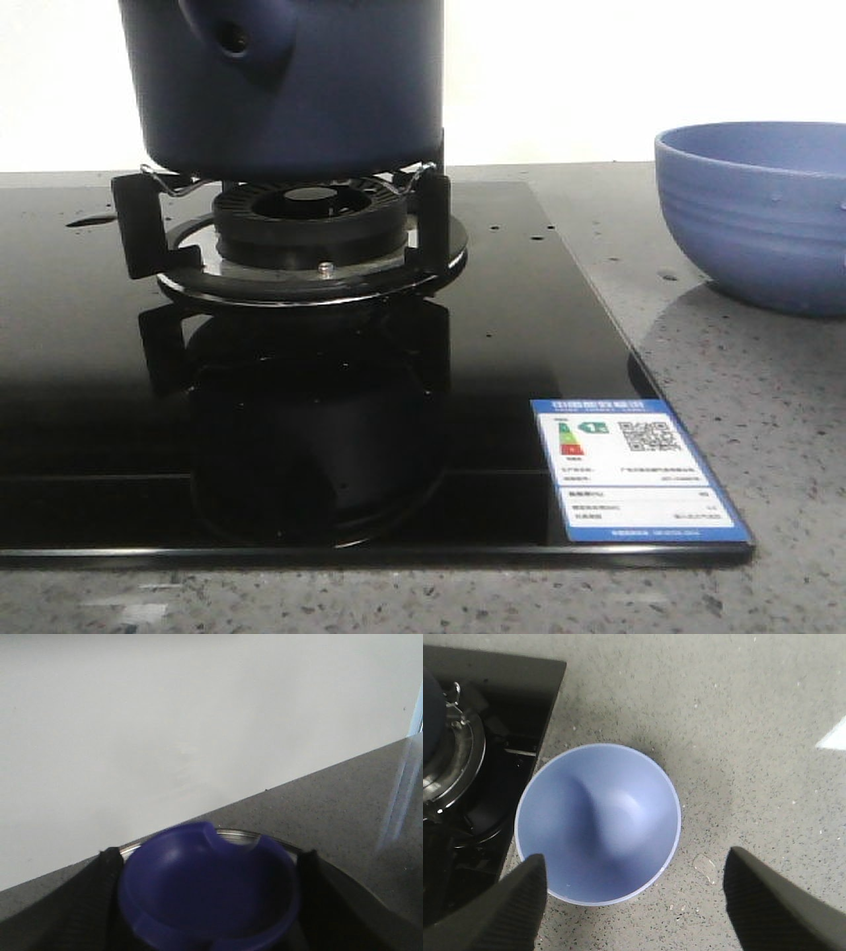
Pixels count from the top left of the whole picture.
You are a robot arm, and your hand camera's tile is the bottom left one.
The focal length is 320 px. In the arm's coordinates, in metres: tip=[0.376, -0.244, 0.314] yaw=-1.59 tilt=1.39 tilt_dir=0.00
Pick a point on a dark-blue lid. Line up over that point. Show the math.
Dark-blue lid: pixel (208, 895)
Spot straight below the gripper: (210, 875)
Gap right in the image ~ -0.001 m
Gap up in the image ~ -0.007 m
Image right, in the arm's axes = (cos(yaw), sin(yaw)) = (cos(-1.59), sin(-1.59)) = (-0.019, -1.000)
Image up, in the arm's axes = (-sin(yaw), cos(yaw)) = (1.000, -0.019)
Move = gap right * image right + gap up * image up = -0.001 * (-0.019, -1.000) + (-0.007) * (1.000, -0.019) = (-0.007, 0.001) m
Goal = tip + move = (0.376, -0.244) + (-0.007, 0.001) = (0.369, -0.243) m
Length of the move = sqrt((-0.007)**2 + 0.001**2) = 0.007 m
Lined up already (within 0.02 m)? 0.007 < 0.02, so yes
